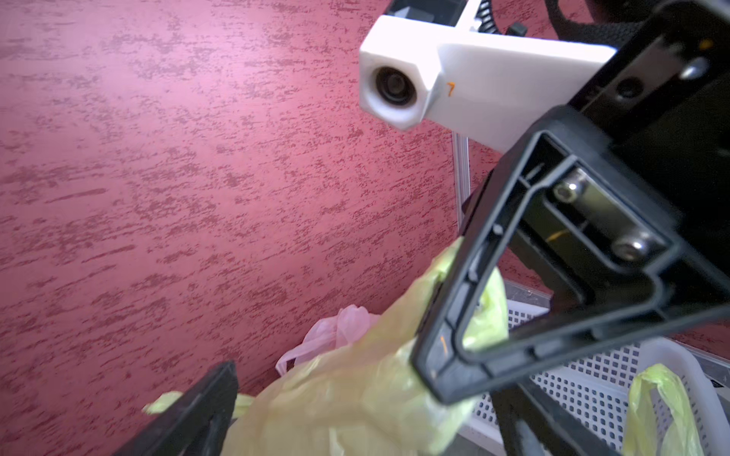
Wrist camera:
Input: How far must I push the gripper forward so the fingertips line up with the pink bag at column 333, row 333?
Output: 27.2 centimeters
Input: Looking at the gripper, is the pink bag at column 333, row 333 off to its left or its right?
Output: left
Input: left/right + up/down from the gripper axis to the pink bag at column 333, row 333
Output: 5.3 centimeters to the left, then 28.6 centimeters down
